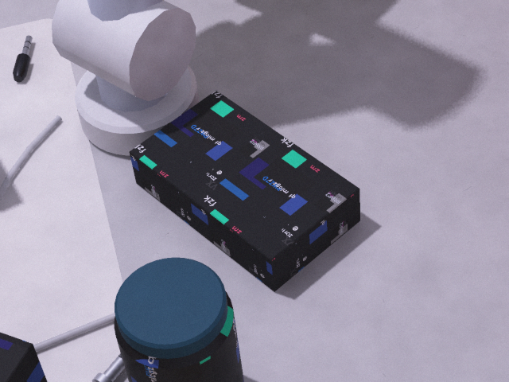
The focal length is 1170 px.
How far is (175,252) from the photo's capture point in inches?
37.07

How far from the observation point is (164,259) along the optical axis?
77.2 centimetres

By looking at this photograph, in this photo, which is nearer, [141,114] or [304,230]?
[304,230]

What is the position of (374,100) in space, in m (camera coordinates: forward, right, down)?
(1.039, 0.107, -0.080)

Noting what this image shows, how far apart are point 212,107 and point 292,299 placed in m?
0.188

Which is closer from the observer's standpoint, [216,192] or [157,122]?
[216,192]

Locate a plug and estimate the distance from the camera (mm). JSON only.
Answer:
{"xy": [22, 61], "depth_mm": 1090}

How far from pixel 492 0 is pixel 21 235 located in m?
0.496

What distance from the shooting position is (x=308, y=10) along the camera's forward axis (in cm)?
112.7

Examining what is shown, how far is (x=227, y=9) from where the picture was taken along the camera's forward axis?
113.8 cm

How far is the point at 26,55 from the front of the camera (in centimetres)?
109.7

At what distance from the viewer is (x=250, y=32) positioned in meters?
1.113

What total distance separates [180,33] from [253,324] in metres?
0.250

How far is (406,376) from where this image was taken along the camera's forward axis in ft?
2.785

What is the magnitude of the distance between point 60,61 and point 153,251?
0.840 feet

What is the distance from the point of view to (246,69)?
1.079m

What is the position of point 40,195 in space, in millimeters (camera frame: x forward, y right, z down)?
(994, -182, 4)
